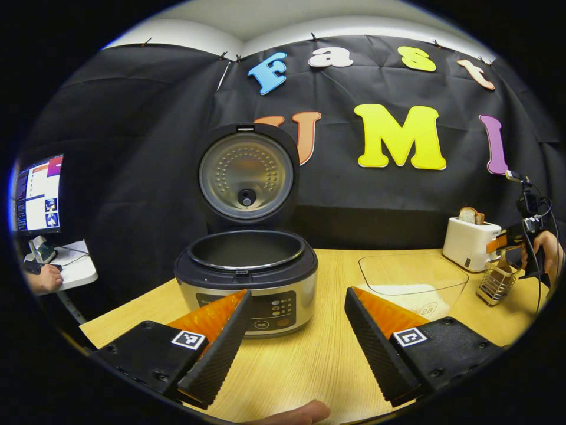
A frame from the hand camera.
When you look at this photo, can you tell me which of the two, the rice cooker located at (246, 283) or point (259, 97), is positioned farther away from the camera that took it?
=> point (259, 97)
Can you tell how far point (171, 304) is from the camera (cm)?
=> 30
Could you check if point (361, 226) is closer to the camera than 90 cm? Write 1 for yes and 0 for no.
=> 1
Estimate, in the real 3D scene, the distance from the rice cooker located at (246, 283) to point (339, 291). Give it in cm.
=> 27
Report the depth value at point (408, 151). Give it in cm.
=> 51
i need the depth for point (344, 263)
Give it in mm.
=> 539
